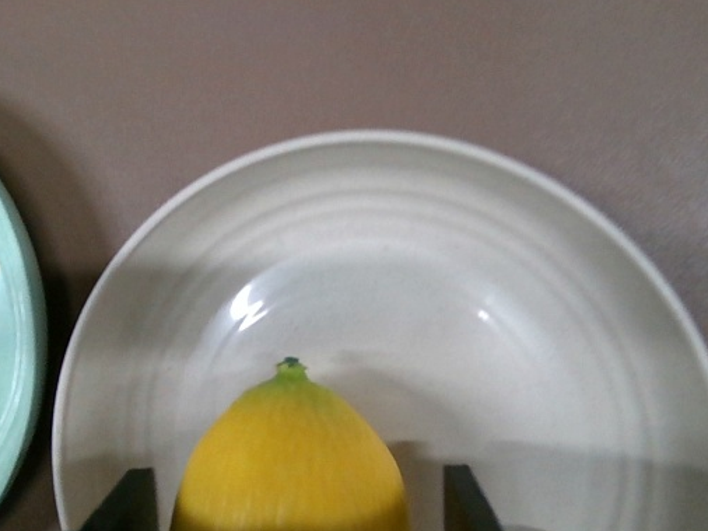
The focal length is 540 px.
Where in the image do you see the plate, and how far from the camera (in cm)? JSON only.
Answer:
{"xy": [445, 265], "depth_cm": 16.9}

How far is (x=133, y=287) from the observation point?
0.544 ft

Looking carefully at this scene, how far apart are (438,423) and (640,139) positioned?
10.7cm

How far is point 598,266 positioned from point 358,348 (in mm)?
75

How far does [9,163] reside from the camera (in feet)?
0.67

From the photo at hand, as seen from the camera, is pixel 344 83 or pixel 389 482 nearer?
pixel 389 482

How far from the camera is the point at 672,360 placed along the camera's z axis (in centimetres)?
15.1

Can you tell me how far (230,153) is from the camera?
0.19 m

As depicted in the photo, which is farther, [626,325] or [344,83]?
[344,83]

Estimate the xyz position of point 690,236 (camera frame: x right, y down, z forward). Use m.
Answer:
(0.101, -0.009, 0.166)

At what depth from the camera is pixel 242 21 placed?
7.44 inches

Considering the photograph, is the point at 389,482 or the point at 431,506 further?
the point at 431,506

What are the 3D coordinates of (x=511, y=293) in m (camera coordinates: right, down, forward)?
(0.047, 0.009, 0.165)

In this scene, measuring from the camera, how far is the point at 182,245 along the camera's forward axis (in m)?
0.17

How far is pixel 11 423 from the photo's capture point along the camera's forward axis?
18.6 cm

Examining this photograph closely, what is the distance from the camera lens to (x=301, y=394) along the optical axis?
0.14m

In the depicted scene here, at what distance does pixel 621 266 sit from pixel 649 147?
4.3 centimetres

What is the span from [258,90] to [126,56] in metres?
0.05

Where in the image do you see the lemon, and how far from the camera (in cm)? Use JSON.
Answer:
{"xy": [293, 491], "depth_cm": 12.2}
